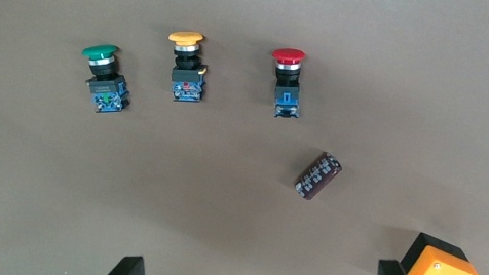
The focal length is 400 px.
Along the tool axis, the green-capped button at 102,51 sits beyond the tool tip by 31.8 cm.
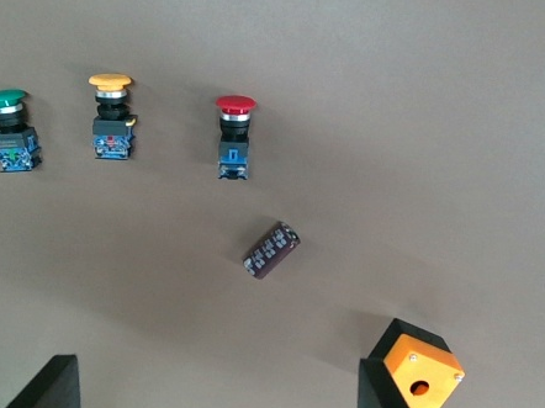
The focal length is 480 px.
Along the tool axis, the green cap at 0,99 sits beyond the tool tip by 30.6 cm.
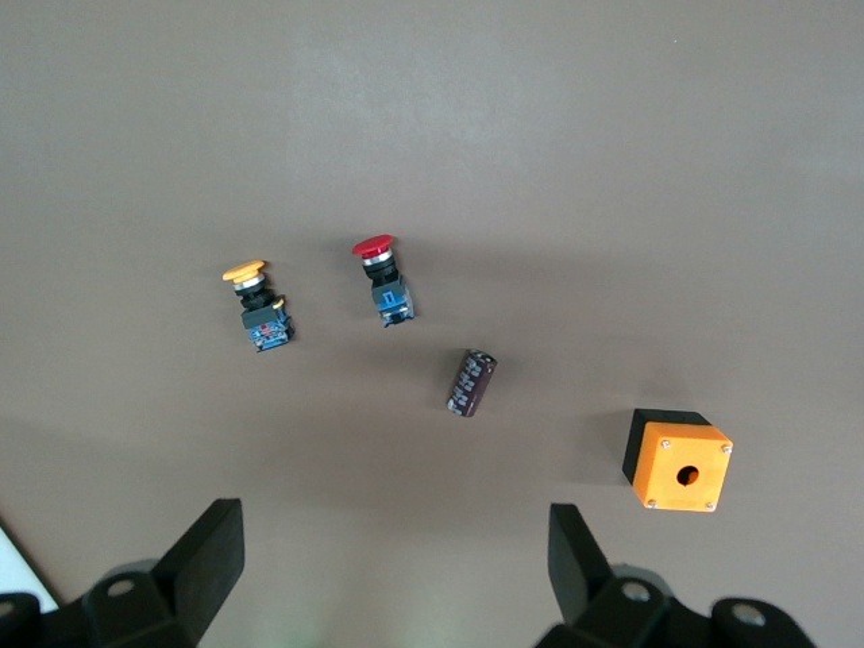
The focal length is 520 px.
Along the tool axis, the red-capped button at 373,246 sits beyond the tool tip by 30.9 cm.
